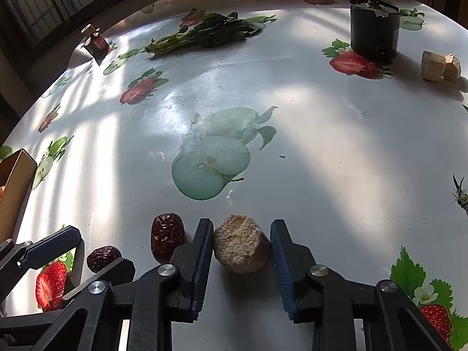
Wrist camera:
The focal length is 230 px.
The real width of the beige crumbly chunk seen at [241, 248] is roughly 2.6 cm.
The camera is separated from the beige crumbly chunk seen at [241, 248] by 10.5 cm.
